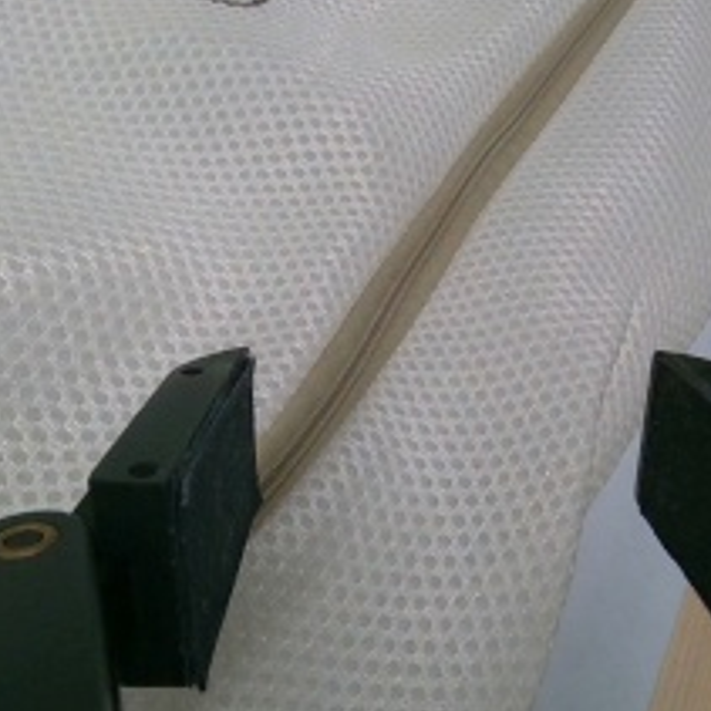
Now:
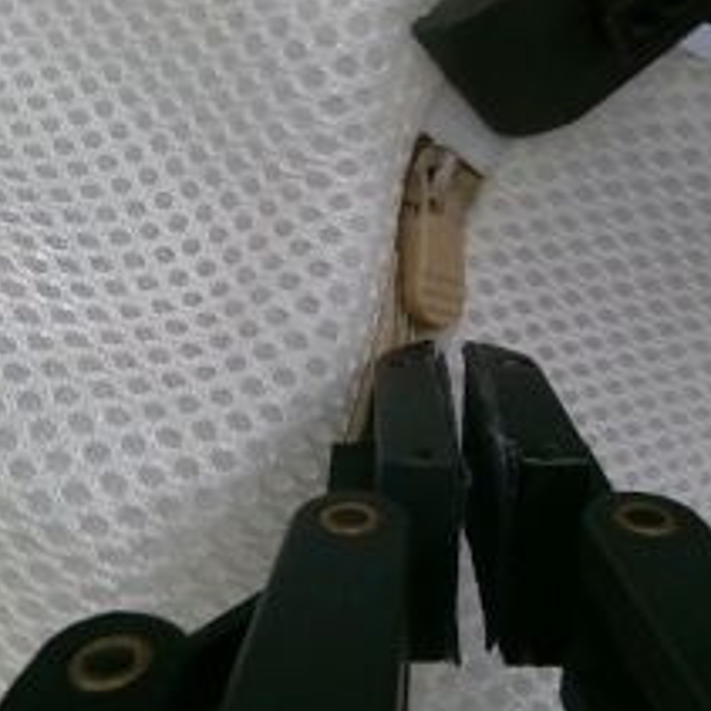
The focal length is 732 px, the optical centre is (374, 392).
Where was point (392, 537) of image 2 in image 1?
on the gripper
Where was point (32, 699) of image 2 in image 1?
on the gripper
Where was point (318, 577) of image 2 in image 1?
on the gripper
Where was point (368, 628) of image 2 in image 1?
on the gripper
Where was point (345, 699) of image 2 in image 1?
on the gripper
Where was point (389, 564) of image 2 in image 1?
on the gripper
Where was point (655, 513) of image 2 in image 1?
on the gripper
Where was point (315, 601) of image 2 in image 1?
on the gripper
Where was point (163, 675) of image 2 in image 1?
on the gripper
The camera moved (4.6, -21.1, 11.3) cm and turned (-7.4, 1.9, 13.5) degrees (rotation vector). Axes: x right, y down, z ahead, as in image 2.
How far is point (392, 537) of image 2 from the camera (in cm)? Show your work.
In image 1: it moves with the camera, so can't triangulate
Estimated depth: about 6.9 cm
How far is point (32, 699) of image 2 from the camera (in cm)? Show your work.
In image 1: it moves with the camera, so can't triangulate
Estimated depth: about 5.1 cm
